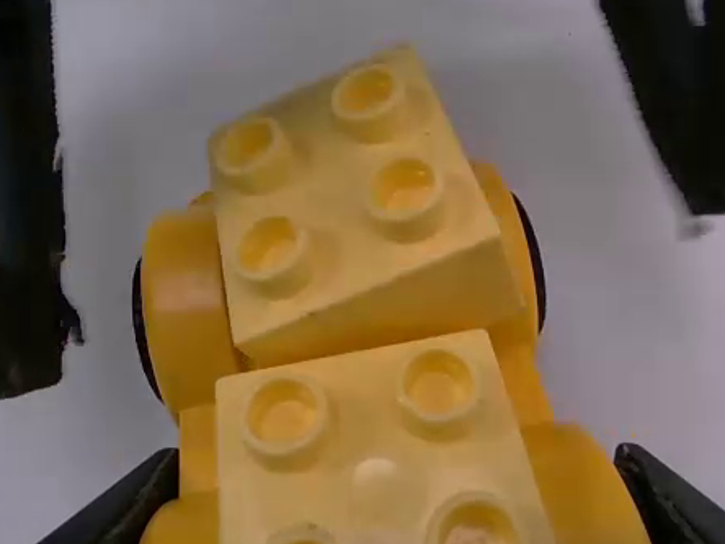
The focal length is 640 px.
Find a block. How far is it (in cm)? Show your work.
Location: (381, 503)
Edge pixels: (219, 490), (534, 481)
Apparent size = sqrt((534 - 219)^2 + (490 - 481)^2) = 315 px
True size: about 3.2 cm
Depth = focal length * true size / apparent size = 640 * 3.2 / 315 = 6.5 cm
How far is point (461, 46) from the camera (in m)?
0.170
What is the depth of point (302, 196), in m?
0.081
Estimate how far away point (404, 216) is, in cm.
7.3
